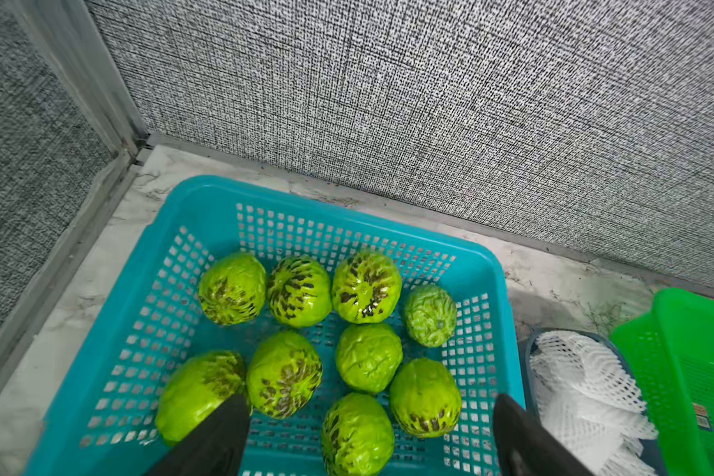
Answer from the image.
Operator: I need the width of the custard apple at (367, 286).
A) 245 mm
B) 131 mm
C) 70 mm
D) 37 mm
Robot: C
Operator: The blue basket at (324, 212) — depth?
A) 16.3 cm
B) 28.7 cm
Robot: B
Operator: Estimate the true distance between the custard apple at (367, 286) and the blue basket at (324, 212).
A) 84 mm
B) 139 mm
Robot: A
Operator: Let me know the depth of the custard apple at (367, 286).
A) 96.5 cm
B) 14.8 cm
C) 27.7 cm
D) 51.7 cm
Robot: C
